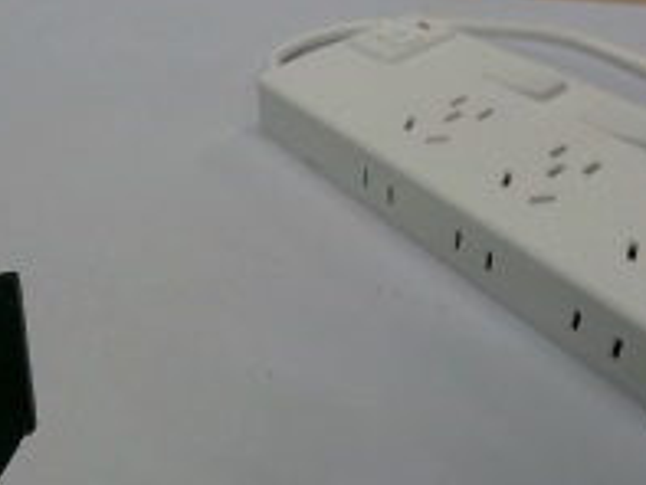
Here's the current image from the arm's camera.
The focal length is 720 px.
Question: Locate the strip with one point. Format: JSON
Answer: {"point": [575, 194]}

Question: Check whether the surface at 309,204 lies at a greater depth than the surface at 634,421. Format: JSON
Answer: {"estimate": true}

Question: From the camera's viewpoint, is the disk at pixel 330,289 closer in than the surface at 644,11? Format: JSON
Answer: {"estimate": null}

